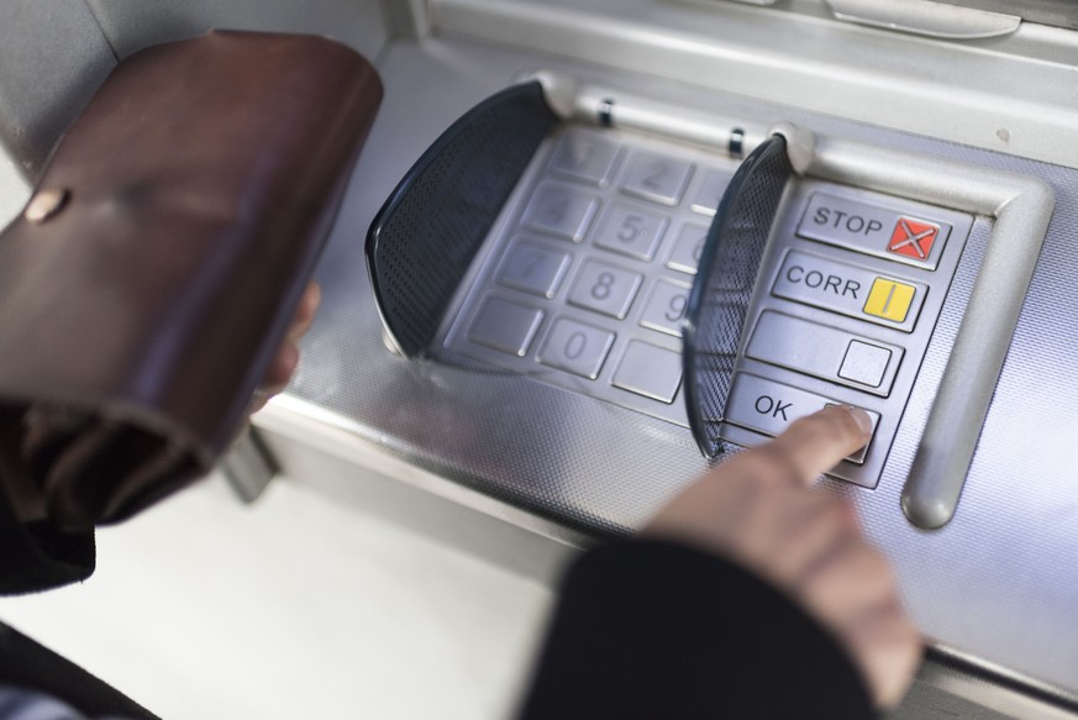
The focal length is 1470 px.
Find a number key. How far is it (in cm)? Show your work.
Location: (576, 347)
Opposite edges: (543, 345), (609, 351)
Span in pixels = sqrt((609 - 543)^2 + (351 - 345)^2) = 66 px
Actual span: about 1.8 cm
Distance from the camera = focal length * actual span / span in pixels = 1470 * 1.8 / 66 = 40.1 cm
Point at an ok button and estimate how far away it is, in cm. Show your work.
Location: (777, 406)
Opposite edges: (730, 395), (874, 431)
Span in pixels = sqrt((874 - 730)^2 + (431 - 395)^2) = 148 px
Actual span: about 4.0 cm
Distance from the camera = focal length * actual span / span in pixels = 1470 * 4.0 / 148 = 39.7 cm
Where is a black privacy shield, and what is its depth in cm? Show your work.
Location: (729, 285)
Opposite edges: (704, 453), (771, 137)
Span in pixels = sqrt((771 - 704)^2 + (453 - 137)^2) = 323 px
Actual span: about 8.4 cm
Distance from the camera = focal length * actual span / span in pixels = 1470 * 8.4 / 323 = 38.2 cm
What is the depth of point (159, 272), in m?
0.329
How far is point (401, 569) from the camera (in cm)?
47.0
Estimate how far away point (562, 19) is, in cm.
45.2
